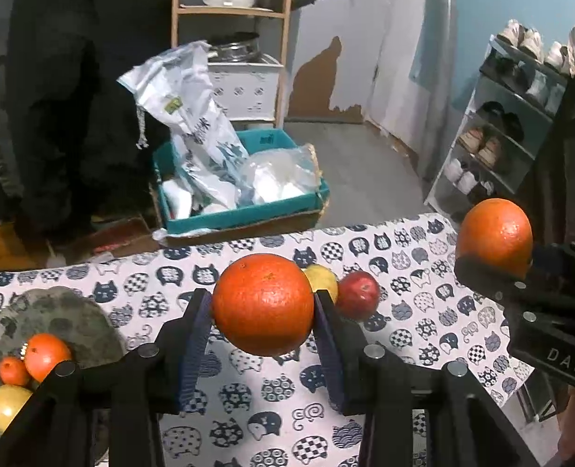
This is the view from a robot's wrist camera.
(1) Depth-wise, the point at (426, 23) or the point at (375, 72): which comes first? Reply in plain English.
Solution: Looking at the point at (426, 23) and the point at (375, 72), what sits nearer the lens is the point at (426, 23).
(2) Compute the depth of the point at (494, 150) in camera coordinates. Reply in plain English.
Solution: The distance from the camera to the point at (494, 150) is 915 millimetres.
(3) How far is the point at (265, 403) from me, looking through this camera? Reply in plain English.
Solution: The scene depth at the point at (265, 403) is 297 millimetres.
(4) What distance separates the point at (378, 206) from the point at (426, 23)? Reply in plain English.
Solution: The point at (426, 23) lies at a distance from the point at (378, 206) of about 1187 millimetres.
(5) Please determine how far apart the point at (265, 403) and the point at (195, 347) are. Reply in plain English.
Solution: Going straight from the point at (265, 403) to the point at (195, 347) covers 266 millimetres.
